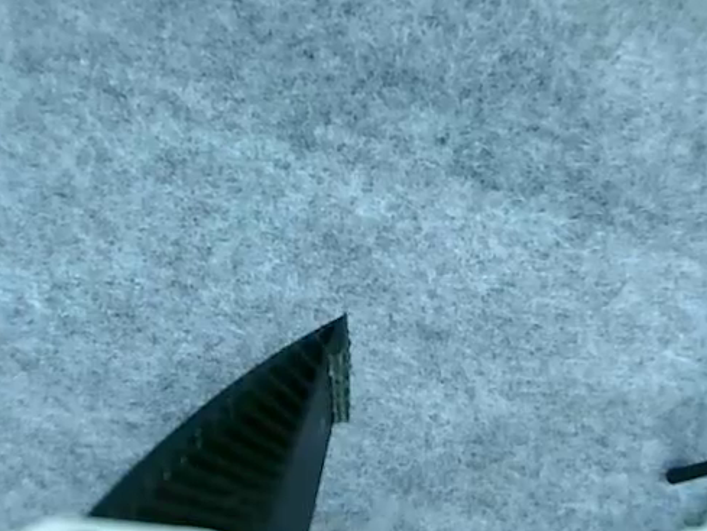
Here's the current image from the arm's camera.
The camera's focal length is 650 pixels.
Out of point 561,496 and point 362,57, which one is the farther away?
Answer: point 561,496
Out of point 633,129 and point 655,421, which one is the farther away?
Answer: point 655,421
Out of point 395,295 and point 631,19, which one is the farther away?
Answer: point 395,295
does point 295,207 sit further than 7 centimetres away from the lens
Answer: yes
